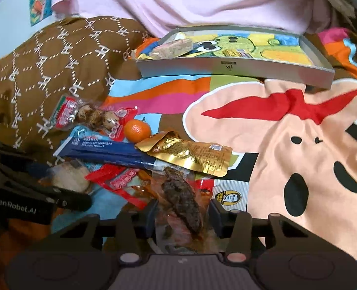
Prompt: I want to know how far the face logo at pixel (228, 193) is from the camera. I need it in meters. Round it.
Response: 0.17

Prompt: How far from the camera would you say the point at (114, 43) is? I need it in meters. Round it.
Response: 0.34

Prompt: Would you say the point at (72, 64) lies more than 0.65 m from where the camera is?
Response: nope

Prompt: How far is it from the point at (114, 43) over to the point at (61, 168)? I need it in meters. Round it.
Response: 0.30

Prompt: Report the depth value at the point at (85, 91). I need it in meters. Round it.
Response: 0.30

